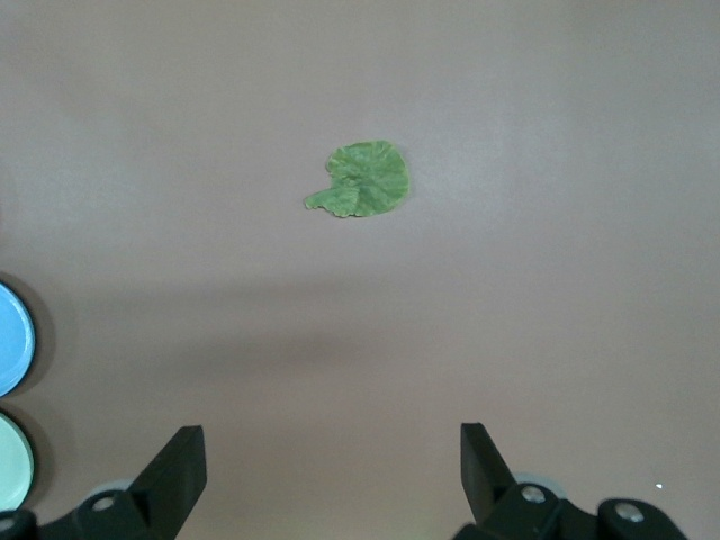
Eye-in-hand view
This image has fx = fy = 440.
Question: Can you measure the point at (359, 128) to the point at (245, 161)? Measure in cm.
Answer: 16.6 cm

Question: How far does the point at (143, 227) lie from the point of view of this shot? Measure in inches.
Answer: 24.7 in

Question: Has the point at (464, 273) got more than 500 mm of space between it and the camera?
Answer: yes

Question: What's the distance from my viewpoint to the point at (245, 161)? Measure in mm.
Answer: 613 mm

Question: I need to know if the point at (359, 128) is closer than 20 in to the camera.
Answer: no

